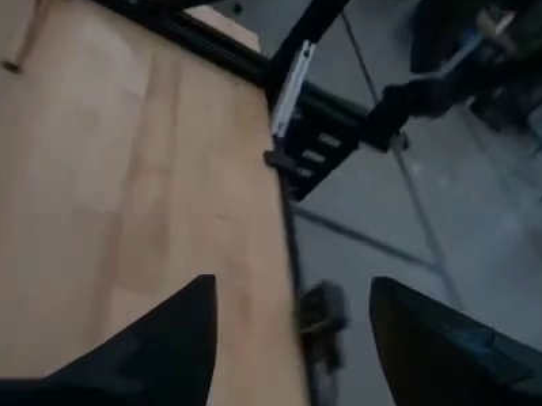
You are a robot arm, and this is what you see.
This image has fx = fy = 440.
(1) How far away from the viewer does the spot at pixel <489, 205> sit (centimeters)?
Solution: 347.1 centimeters.
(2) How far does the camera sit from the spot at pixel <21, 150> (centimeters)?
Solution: 38.8 centimeters.
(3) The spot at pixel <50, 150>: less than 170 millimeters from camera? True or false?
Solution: False.
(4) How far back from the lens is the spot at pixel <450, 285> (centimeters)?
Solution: 233.0 centimeters.
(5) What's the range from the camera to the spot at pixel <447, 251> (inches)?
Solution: 100.9 inches.
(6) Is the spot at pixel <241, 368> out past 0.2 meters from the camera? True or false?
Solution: True.
